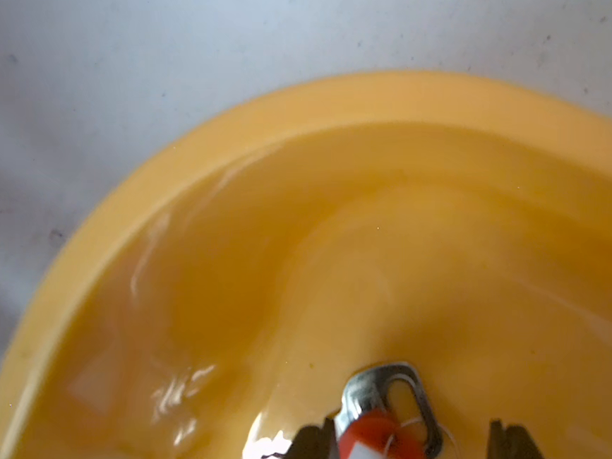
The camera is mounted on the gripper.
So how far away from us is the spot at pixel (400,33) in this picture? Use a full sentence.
From the look of it, the spot at pixel (400,33) is 11.1 cm from the camera.
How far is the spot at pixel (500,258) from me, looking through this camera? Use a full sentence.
The camera's distance to the spot at pixel (500,258) comes out to 10.6 cm.
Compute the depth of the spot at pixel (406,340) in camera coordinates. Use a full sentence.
From where the picture was taken, the spot at pixel (406,340) is about 11.5 cm away.
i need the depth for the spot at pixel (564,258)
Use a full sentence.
The distance from the camera to the spot at pixel (564,258) is 10.0 cm.
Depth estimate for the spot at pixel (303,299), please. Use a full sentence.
The camera's distance to the spot at pixel (303,299) comes out to 12.3 cm.
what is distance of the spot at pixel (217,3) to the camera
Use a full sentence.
From where the picture was taken, the spot at pixel (217,3) is about 12.4 cm away.
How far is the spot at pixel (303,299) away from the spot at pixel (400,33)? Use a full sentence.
Going straight from the spot at pixel (303,299) to the spot at pixel (400,33) covers 6.5 cm.
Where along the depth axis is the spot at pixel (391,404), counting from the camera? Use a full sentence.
From where the picture was taken, the spot at pixel (391,404) is about 11.7 cm away.
